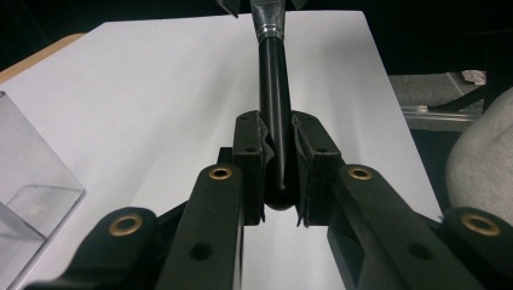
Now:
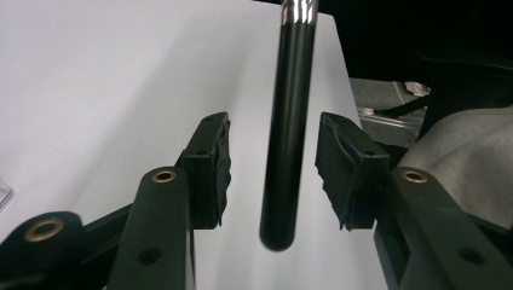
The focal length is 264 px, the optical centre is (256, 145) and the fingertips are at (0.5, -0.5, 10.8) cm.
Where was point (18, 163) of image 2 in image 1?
[89, 169]
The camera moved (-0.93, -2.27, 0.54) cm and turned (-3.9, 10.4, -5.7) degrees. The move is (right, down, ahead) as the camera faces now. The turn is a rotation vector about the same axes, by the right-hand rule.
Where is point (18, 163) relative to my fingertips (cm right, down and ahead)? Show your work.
In image 1: (89, 169)
Lens distortion: small
With the camera's turn undone = (89, 169) rotated by (3.9, -10.4, 5.7) degrees = (12, 131)
Disparity in y = 131 - 163 = -32 px
Pixels from centre = 131 - 145 = -14 px
Depth = (focal length · move down - pixels from centre · move ahead) / disparity = (264 · (-2.27) - (-14) · 0.54) / (-32) = (-599.28 - (-7.56)) / (-32) = -591.72 / (-32) = 18.5 cm
Right of the camera ≈ -16.9 cm
Down from the camera ≈ 1.3 cm
From the fingertips = (right, down, depth) - fingertips = (-16.9, 1.3, 18.5) - (0.5, -0.5, 10.8) = (-17.4, 1.8, 7.7) cm
If I closed now, would that point be between the fingertips? no
